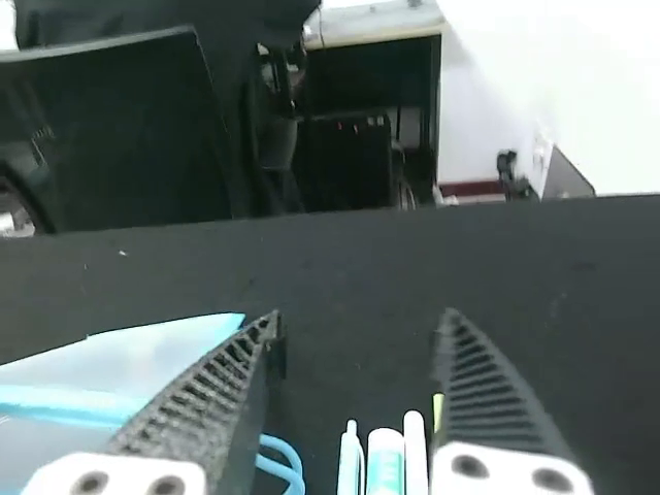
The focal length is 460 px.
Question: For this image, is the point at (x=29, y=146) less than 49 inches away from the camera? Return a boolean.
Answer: True

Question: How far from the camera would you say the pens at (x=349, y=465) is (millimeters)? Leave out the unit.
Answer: 246

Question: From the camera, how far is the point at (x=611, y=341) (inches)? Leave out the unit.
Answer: 12.1

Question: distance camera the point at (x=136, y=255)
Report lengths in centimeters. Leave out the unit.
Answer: 45.9

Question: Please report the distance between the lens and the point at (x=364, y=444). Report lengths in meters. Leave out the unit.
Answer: 0.269

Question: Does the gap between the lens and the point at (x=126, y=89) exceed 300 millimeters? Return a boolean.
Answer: True

